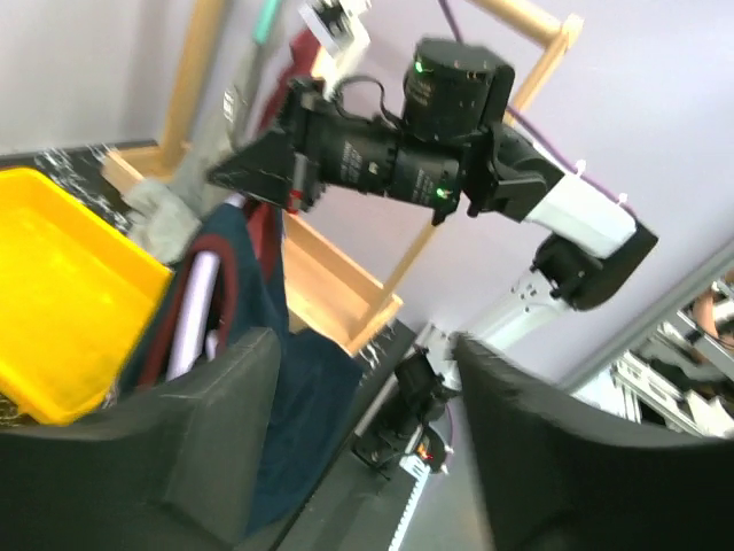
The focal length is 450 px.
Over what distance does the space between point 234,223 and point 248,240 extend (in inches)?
0.77

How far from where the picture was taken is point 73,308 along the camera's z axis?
23.32 inches

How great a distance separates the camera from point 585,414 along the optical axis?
7.9cm

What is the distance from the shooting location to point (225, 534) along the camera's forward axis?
93 mm

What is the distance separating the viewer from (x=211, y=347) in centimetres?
32.2

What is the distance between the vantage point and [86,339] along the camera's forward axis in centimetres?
56.8

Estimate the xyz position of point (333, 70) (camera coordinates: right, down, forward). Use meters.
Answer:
(-0.027, -0.157, 0.335)

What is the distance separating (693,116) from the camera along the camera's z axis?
680 millimetres

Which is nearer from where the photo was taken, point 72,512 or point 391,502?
point 72,512

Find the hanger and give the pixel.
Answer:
[195, 299]

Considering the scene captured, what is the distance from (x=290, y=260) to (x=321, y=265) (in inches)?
2.73

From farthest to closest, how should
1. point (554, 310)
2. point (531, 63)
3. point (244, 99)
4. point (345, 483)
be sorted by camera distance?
point (531, 63) → point (244, 99) → point (345, 483) → point (554, 310)

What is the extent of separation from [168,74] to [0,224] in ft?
1.541

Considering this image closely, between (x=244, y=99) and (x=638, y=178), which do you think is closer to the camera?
(x=244, y=99)

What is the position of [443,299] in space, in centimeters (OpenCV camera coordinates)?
(16.0, 4.2, 96.3)

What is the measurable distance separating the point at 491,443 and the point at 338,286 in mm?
822

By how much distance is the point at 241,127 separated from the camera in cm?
66.8

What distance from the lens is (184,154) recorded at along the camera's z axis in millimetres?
923
